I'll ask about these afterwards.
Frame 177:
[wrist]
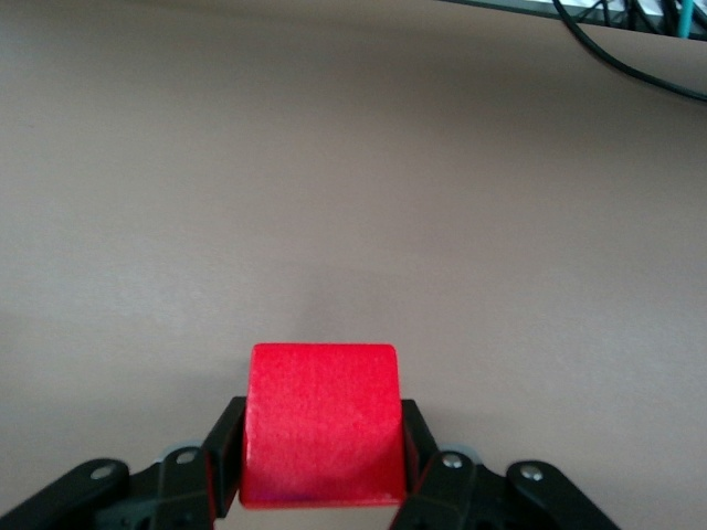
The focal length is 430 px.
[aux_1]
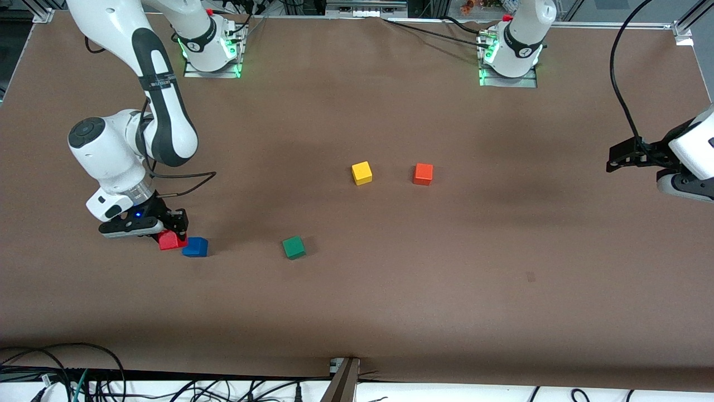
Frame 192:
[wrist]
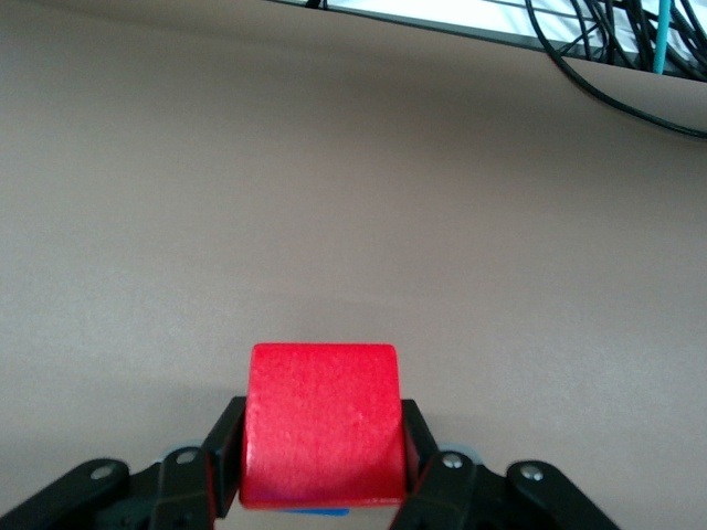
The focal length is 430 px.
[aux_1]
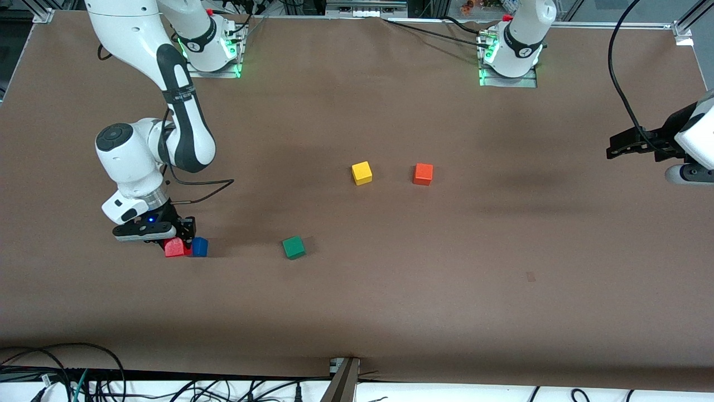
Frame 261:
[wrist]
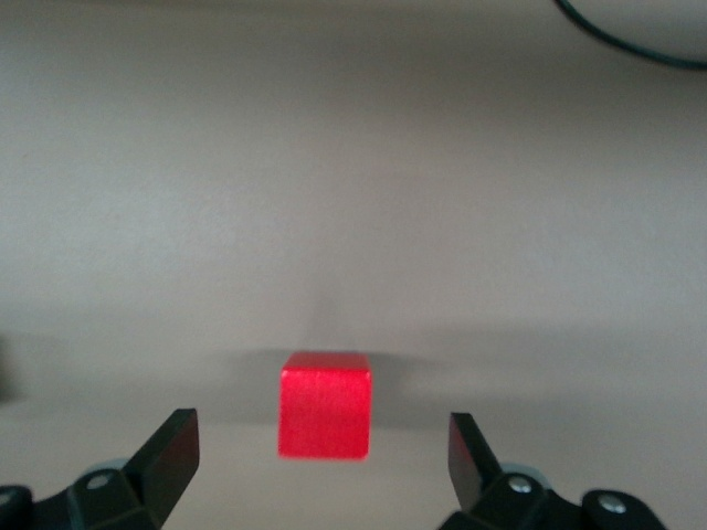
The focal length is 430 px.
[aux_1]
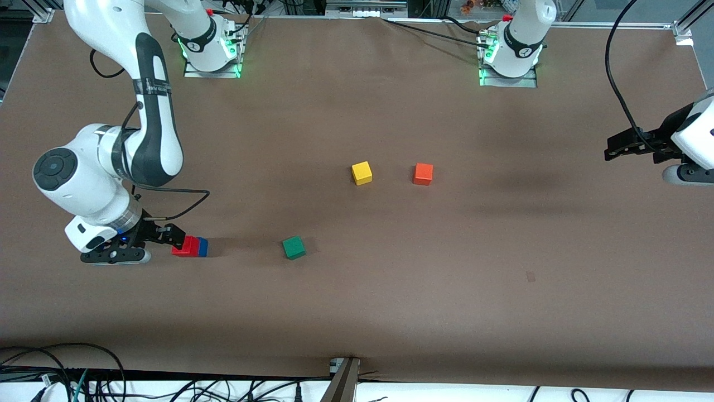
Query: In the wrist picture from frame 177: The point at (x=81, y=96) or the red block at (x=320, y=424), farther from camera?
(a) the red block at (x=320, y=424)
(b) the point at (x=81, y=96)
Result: b
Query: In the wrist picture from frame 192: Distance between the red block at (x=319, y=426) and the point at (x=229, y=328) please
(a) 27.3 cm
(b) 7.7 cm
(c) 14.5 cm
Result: c
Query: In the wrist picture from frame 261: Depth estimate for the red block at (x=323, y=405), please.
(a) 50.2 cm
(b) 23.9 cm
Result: b
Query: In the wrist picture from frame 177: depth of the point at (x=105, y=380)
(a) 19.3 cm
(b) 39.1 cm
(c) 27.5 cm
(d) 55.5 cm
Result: c
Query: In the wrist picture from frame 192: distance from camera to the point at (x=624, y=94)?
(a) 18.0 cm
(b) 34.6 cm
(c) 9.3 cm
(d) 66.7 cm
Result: b
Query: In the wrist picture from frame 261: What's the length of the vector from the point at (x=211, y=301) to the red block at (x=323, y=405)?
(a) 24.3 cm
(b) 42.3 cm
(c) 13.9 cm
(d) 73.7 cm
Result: c
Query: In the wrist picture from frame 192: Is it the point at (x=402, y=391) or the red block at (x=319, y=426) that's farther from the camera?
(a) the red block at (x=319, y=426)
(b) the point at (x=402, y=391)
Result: b
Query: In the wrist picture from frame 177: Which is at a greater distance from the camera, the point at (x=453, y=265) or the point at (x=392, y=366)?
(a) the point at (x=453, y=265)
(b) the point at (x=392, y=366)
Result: a
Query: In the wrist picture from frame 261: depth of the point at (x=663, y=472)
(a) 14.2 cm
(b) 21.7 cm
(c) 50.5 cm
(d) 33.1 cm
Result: d
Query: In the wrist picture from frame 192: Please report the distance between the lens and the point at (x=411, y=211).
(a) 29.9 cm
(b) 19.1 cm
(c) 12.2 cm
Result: a
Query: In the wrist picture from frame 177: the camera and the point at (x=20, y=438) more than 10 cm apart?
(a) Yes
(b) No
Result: a
